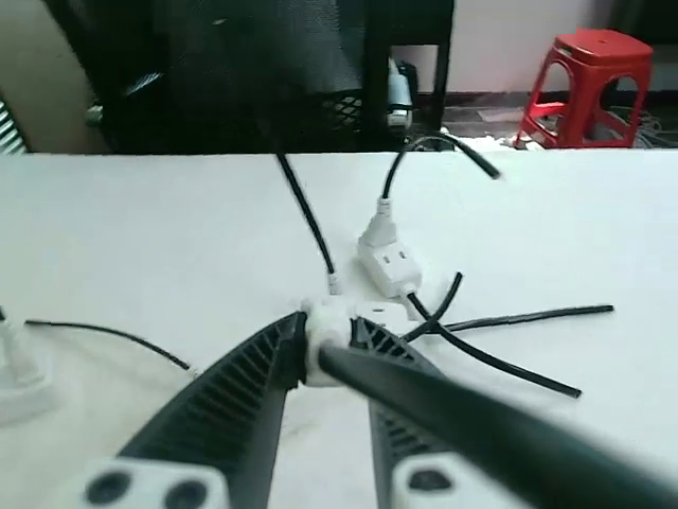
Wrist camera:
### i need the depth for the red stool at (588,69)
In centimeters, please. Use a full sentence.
Relative to the camera, the red stool at (588,69) sits at a depth of 150.6 cm.

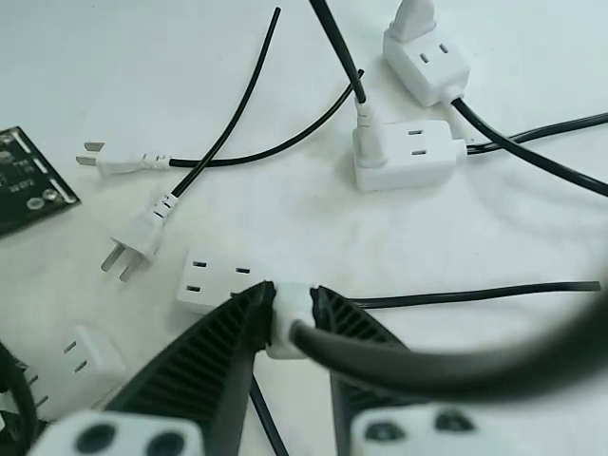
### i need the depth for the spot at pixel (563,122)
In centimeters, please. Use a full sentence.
Relative to the camera, the spot at pixel (563,122) sits at a depth of 23.4 cm.

